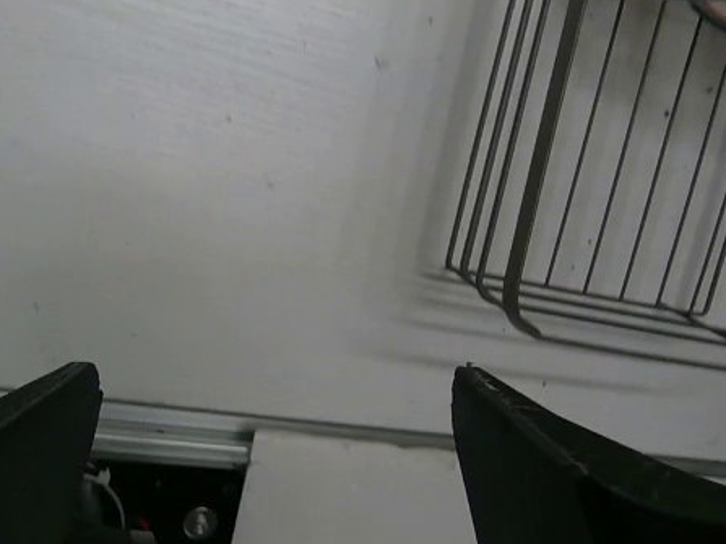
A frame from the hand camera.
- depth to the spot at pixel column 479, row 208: 16 inches
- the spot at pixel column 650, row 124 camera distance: 18 inches
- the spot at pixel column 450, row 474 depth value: 17 inches
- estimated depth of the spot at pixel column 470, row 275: 16 inches
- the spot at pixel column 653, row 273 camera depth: 18 inches
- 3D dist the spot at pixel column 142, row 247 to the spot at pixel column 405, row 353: 7 inches
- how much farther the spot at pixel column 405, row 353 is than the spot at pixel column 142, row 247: 3 inches
